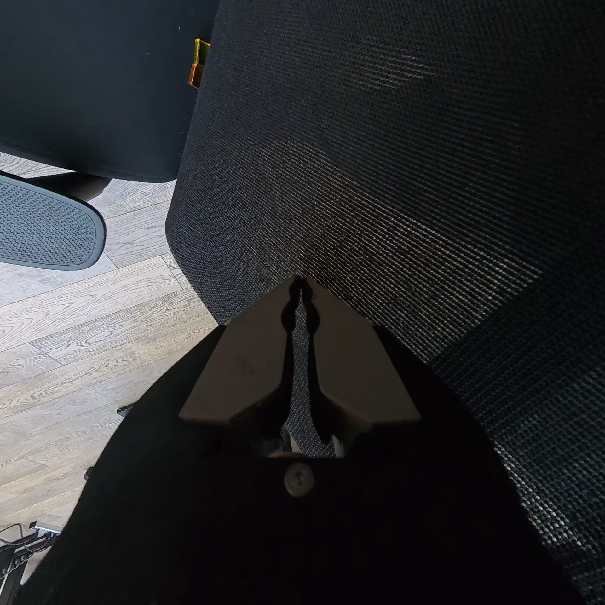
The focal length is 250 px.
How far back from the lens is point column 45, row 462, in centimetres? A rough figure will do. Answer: 143 cm.
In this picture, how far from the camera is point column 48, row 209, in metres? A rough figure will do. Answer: 0.26 m.
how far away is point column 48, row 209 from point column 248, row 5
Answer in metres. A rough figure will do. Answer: 0.26 m.
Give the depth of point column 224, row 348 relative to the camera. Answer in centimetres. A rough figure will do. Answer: 9 cm.
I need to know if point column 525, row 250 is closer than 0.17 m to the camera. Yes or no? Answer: Yes.
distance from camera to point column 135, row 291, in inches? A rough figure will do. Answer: 39 in.
